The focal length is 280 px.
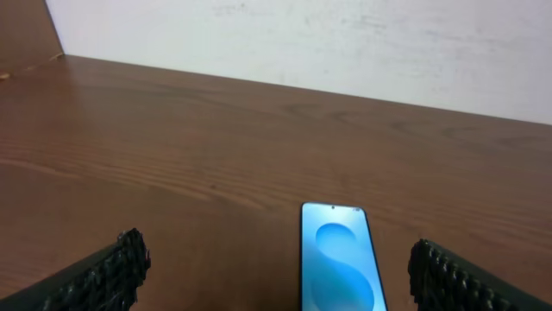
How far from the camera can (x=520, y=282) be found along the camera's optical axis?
277 mm

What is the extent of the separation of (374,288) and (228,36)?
503mm

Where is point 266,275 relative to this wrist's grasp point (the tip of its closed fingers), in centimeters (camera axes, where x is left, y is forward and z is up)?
(0.9, 16.4, -7.7)

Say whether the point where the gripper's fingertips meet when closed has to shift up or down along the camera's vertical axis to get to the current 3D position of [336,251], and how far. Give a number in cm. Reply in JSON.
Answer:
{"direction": "down", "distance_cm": 6.1}

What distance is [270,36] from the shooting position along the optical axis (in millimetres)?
544

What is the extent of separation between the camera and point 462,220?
0.337 metres

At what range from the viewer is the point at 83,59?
2.003 ft

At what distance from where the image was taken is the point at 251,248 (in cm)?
28.0

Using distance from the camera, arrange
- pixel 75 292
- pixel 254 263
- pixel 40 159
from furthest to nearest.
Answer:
pixel 40 159, pixel 254 263, pixel 75 292

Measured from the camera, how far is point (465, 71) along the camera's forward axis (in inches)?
21.28

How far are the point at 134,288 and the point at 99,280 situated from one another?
0.023 meters

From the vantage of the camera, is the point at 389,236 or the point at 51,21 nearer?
the point at 389,236

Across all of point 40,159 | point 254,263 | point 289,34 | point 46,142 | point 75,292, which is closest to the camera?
point 75,292

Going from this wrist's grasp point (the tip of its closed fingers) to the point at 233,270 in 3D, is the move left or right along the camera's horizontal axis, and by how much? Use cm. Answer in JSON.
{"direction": "left", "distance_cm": 4.1}

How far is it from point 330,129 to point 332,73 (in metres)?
0.157

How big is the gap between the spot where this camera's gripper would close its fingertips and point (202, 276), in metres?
0.187

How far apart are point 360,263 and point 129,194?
0.261 m

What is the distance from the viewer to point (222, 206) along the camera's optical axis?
31.9cm

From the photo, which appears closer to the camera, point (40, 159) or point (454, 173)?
point (40, 159)

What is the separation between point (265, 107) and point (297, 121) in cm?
7.1

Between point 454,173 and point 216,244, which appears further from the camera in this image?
point 454,173

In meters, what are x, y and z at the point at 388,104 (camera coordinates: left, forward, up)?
(-0.227, 0.576, 0.106)

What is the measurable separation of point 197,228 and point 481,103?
606 mm

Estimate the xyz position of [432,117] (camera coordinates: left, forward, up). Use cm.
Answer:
(-30.4, 54.9, 7.5)

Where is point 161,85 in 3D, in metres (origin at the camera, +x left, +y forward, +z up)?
(0.226, 0.542, 0.135)

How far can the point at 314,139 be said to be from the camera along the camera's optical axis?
0.447m

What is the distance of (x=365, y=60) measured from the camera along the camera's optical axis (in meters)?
0.549
